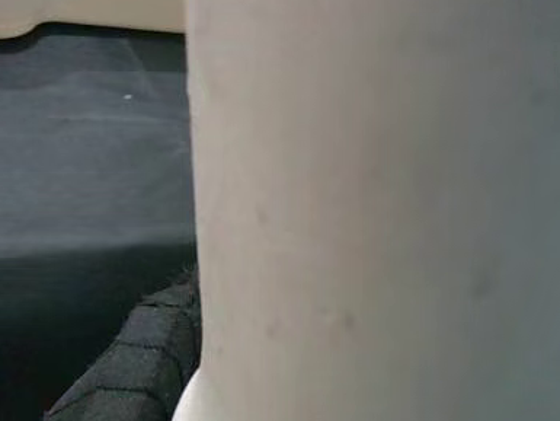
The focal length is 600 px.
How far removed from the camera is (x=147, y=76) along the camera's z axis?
0.297 meters

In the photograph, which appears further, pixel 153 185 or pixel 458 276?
pixel 153 185

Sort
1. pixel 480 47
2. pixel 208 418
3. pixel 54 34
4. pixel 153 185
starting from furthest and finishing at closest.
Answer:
pixel 54 34, pixel 153 185, pixel 208 418, pixel 480 47

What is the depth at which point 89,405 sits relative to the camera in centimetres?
6.6

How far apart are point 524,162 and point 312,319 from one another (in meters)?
0.022

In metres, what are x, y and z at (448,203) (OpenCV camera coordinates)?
(0.013, -0.001, 0.044)

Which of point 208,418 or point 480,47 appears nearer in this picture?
point 480,47

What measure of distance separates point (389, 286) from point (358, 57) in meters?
0.019

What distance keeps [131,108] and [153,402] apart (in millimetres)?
223

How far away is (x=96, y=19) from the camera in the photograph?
1.024 ft

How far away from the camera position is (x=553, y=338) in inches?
1.97

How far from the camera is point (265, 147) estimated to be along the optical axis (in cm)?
4.8

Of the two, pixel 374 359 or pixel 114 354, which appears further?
pixel 114 354

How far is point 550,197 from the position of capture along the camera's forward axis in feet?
0.144

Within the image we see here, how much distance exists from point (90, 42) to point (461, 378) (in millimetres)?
291

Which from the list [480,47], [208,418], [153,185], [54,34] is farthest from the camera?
[54,34]

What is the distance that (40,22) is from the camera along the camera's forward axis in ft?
0.952

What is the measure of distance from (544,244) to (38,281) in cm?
18.4

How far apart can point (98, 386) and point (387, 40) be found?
51 mm

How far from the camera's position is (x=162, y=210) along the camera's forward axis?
0.229 meters

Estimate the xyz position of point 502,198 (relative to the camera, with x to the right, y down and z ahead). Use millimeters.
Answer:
(17, -1, 44)

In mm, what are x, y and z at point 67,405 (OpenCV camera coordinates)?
(-24, 22, 67)

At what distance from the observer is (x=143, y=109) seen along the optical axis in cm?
27.4
